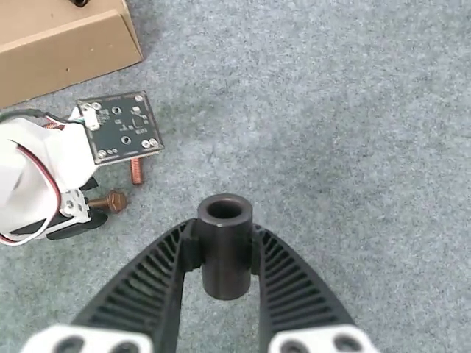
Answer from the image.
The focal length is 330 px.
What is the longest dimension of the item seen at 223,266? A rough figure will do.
Approximately 43mm
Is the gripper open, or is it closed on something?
The gripper is closed on a dark cylinder.
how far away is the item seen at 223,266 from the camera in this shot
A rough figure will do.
Approximately 124mm
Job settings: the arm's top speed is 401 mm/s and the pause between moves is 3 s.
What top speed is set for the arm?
The arm's top speed is set to 401 mm/s.
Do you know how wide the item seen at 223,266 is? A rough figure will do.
Approximately 19mm
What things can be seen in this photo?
There is a dark cylinder, a pair of black gripper fingers, a white device with a circuit board and wires, part of a brown box, and a grey surface.
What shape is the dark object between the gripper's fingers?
It is a cylinder with a round opening at the top.
